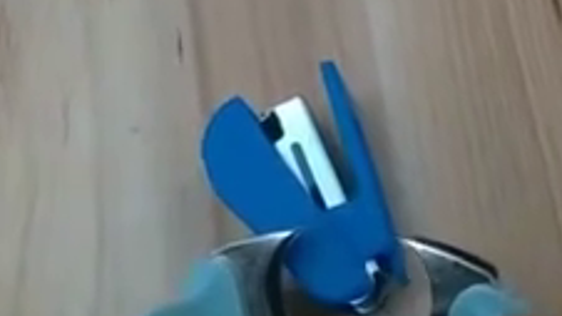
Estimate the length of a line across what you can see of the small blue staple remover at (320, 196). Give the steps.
Real size ≈ 2.2 cm
Opposite edges: (248, 225), (377, 175)
Size in the image = √((377 - 248)² + (225 - 175)²) = 138 px
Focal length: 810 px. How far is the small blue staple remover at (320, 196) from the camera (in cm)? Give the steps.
Distance = focal length · real size / size in the image = 810 · 2.2 / 138 = 12.9 cm
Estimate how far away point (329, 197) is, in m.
0.13
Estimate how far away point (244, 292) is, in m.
0.12
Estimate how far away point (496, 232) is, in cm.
13.5
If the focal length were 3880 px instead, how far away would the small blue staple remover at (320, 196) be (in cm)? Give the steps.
Distance = focal length · real size / size in the image = 3880 · 2.2 / 138 = 61.9 cm
